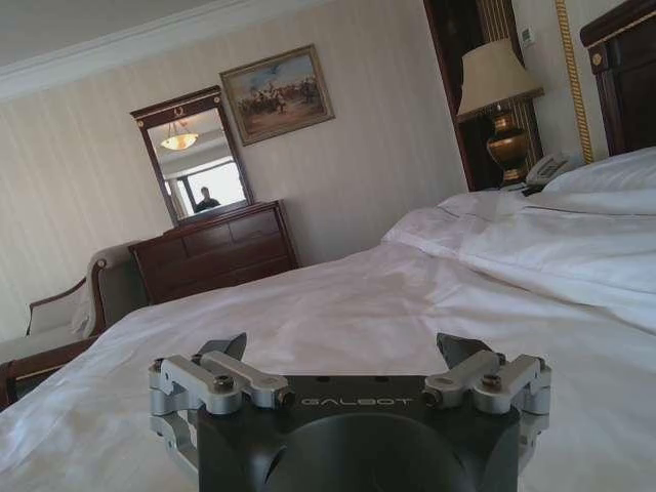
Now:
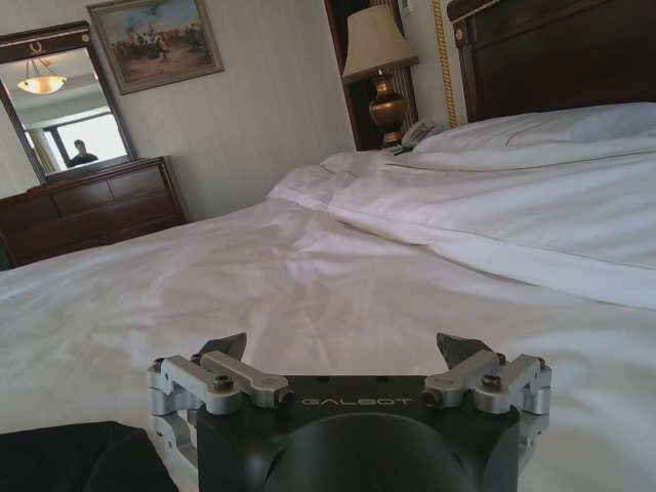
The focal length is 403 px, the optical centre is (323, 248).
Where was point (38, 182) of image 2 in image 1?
[172, 226]
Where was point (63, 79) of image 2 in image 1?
[195, 136]
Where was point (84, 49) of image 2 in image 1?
[215, 109]
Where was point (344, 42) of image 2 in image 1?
[455, 81]
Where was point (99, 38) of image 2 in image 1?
[228, 98]
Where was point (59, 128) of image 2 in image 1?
[190, 177]
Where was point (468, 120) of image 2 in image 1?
[611, 152]
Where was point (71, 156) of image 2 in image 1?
[197, 201]
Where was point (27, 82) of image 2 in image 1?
[168, 141]
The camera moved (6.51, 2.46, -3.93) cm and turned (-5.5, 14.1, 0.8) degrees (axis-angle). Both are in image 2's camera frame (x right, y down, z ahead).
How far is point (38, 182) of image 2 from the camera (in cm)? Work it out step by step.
Same point in image 1: (172, 226)
Lens distortion: small
With the camera's turn undone = (172, 226) rotated by (5.5, -14.1, -0.8) degrees = (41, 184)
Disparity in x = 41 - 38 = 3 px, too small to triangulate
Estimated depth ≈ 294.9 cm
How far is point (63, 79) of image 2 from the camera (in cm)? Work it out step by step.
Same point in image 1: (195, 136)
Lens distortion: small
With the camera's turn undone = (195, 136) rotated by (5.5, -14.1, -0.8) degrees = (65, 79)
Disparity in x = 65 - 63 = 2 px, too small to triangulate
Estimated depth ≈ 282.6 cm
